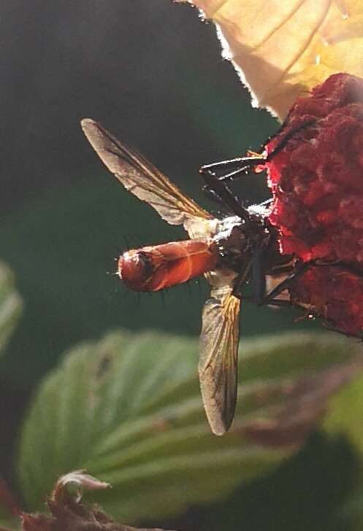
**Question:** Let me know the length of the fly @ <198, 257>.
**Answer:** 0.021 m.

**Question:** Give the depth of the fly @ <198, 257> relative to the camera.
**Answer:** 0.076 m.

